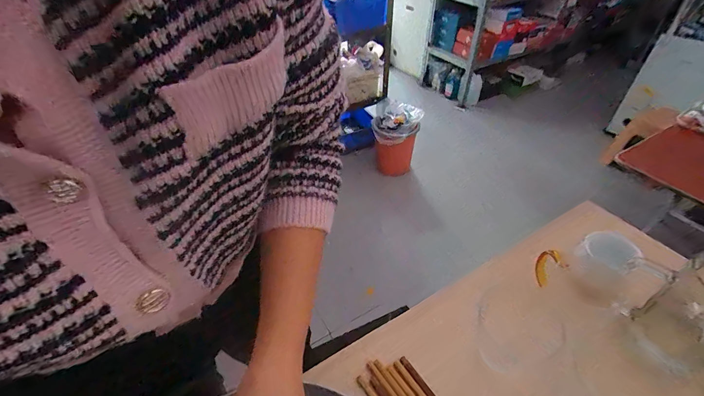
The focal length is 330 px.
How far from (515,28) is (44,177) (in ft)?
7.782

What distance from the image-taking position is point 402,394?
14.38 inches

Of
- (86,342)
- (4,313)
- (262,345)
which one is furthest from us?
(262,345)

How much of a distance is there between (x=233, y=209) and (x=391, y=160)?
148.2cm

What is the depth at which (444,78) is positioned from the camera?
7.659 feet

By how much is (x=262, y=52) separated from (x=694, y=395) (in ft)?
1.793

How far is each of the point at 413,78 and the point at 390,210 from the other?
4.018 feet

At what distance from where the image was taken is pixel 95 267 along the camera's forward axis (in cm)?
18.0

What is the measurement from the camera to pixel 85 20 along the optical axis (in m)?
0.141

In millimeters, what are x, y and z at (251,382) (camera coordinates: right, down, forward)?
(-67, 123, 218)

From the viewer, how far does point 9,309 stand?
14.2 cm

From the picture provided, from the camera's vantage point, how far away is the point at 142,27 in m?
0.141

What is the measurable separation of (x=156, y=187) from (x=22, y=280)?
66mm

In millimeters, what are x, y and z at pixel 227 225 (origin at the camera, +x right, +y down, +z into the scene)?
(-89, 20, 233)

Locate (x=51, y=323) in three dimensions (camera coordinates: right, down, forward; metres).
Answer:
(-0.144, 0.060, 0.157)

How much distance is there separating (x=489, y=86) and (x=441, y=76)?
358 millimetres

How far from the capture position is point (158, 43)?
14.6 centimetres

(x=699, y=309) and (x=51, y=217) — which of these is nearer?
(x=51, y=217)

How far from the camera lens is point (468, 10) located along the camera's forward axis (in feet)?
6.536

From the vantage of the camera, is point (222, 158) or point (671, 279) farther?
point (671, 279)

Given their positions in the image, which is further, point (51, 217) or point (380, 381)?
point (380, 381)

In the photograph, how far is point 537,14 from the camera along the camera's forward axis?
6.289 ft

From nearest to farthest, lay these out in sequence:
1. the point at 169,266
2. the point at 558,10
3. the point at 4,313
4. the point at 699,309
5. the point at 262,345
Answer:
1. the point at 4,313
2. the point at 169,266
3. the point at 262,345
4. the point at 699,309
5. the point at 558,10
